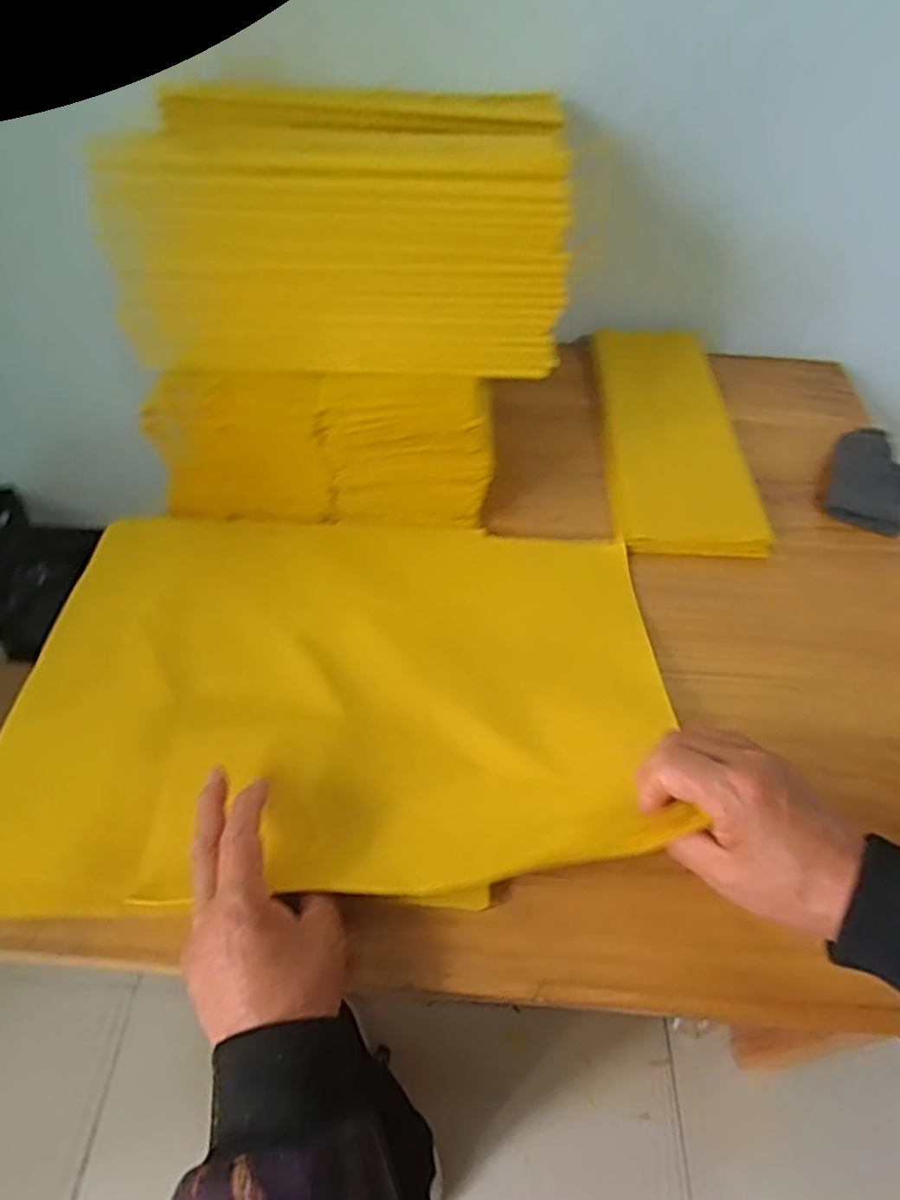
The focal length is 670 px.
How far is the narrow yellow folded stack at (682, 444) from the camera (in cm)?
65.7
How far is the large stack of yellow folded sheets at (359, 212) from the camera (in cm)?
51.7
